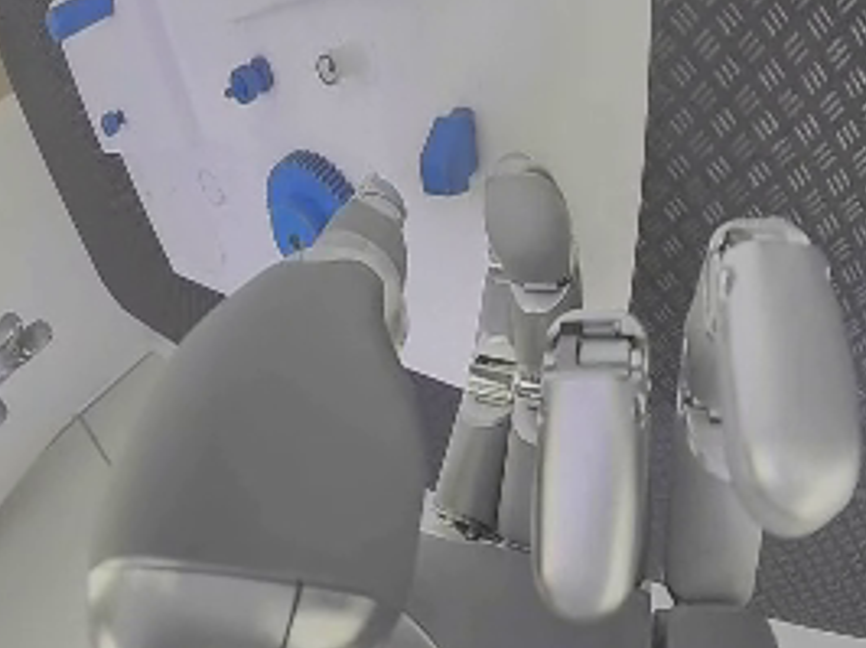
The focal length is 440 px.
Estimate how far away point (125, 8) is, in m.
0.19
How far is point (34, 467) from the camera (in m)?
1.22
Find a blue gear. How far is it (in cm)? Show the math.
Position in the image: (304, 190)
Edges: (274, 229), (327, 163)
Span in the image = sqrt((327 - 274)^2 + (229 - 163)^2) = 85 px
Real span: about 4.0 cm
Distance from the camera = focal length * real span / span in the image = 440 * 4.0 / 85 = 20.7 cm
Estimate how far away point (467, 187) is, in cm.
14.4
